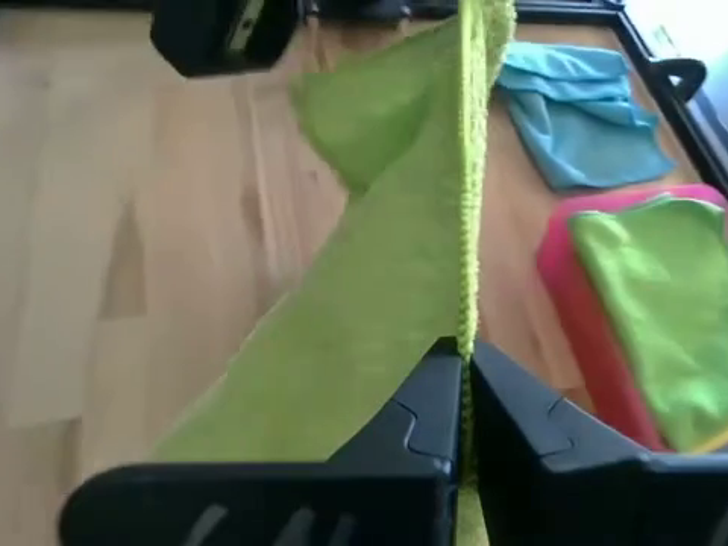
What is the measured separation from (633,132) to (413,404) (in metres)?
0.60

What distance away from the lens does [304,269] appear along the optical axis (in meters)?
0.43

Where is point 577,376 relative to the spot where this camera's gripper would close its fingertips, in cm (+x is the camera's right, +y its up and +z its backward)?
(16.2, -7.1, -29.9)

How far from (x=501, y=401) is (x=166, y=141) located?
47.2 cm

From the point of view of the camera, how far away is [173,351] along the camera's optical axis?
1.260 feet

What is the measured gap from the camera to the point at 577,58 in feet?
1.87

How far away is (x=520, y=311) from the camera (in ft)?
1.41

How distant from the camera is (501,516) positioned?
73 millimetres

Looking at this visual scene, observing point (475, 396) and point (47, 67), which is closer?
point (475, 396)

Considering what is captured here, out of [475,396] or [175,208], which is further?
[175,208]

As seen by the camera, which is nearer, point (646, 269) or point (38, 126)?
point (646, 269)

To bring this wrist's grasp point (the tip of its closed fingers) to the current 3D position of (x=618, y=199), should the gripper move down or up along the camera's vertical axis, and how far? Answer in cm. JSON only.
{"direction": "up", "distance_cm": 8.6}

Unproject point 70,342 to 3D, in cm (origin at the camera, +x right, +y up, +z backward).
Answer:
(-21.2, -5.0, -37.9)

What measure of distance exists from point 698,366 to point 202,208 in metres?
0.43

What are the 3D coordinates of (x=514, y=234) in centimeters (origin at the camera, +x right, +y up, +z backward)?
(14.9, 3.8, -47.1)

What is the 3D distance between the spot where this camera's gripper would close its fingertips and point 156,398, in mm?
317

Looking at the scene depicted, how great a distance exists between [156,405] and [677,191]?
1.572 feet

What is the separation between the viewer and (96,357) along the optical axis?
0.38 metres

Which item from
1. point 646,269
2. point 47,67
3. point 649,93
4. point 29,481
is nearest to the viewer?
point 29,481

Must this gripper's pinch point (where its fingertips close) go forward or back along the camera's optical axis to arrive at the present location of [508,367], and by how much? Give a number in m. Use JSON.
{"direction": "back", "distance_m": 0.022}

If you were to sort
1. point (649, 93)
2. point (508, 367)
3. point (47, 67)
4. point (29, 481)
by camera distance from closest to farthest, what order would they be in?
point (508, 367) → point (29, 481) → point (47, 67) → point (649, 93)

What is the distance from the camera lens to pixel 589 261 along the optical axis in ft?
1.25

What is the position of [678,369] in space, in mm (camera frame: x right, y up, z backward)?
(241, -74, -351)

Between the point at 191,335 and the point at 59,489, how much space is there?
12.4 centimetres

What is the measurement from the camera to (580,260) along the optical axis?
0.39m

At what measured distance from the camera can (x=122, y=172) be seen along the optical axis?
45.4cm

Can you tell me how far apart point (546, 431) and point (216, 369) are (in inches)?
13.71
